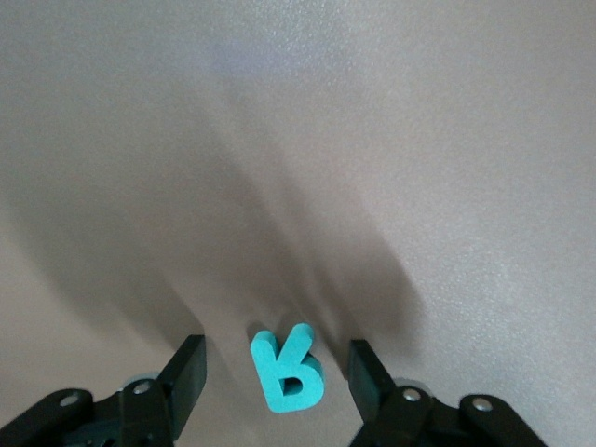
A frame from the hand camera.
<question>Using depth, how far is the spot at pixel 410,102 from the spot at pixel 559,84?
Options: 4.9 centimeters | 6.9 centimeters</question>
<answer>4.9 centimeters</answer>
<question>I want to know how far the spot at pixel 295,70 is from the spot at pixel 141,423.
Options: 11.8 centimeters | 20.2 centimeters</question>
<answer>11.8 centimeters</answer>
<question>What's the distance from my viewpoint to the spot at pixel 410,102?
Options: 12.7 centimeters | 7.5 centimeters | 21.4 centimeters</question>
<answer>12.7 centimeters</answer>
<question>The spot at pixel 559,84 is it farther from camera than the spot at pixel 470,333?
Options: Yes | No</question>
<answer>No</answer>
<question>Compute the depth of the spot at pixel 204,232 in camera coordinates.
Options: 14.5 centimeters | 8.5 centimeters</question>
<answer>14.5 centimeters</answer>
<question>How much more remote from the camera is the spot at pixel 295,70 than the spot at pixel 141,423?
Options: 7.4 centimeters | 13.8 centimeters | 25.6 centimeters | 4.0 centimeters</question>
<answer>4.0 centimeters</answer>
<question>From this vantage point, how far off is the spot at pixel 293,279?
Options: 3.0 centimeters | 6.6 centimeters | 14.5 centimeters</question>
<answer>14.5 centimeters</answer>
<question>What is the direct line distance between the spot at pixel 204,232 and the spot at pixel 470,333?
Options: 11.3 centimeters | 6.3 centimeters</question>
<answer>11.3 centimeters</answer>
